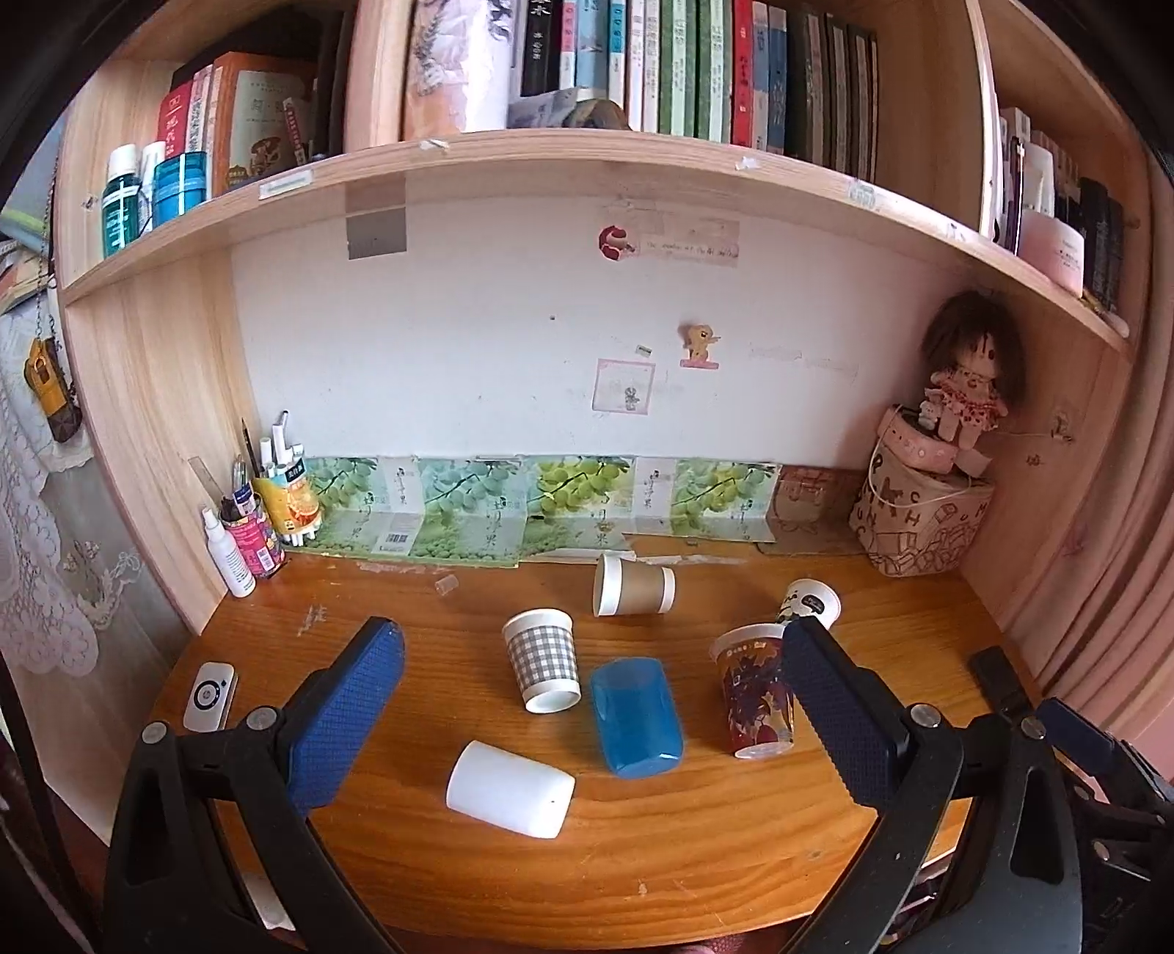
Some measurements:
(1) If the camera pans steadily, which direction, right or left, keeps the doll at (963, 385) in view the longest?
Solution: Right.
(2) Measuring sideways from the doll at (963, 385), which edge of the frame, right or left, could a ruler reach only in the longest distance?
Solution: Left.
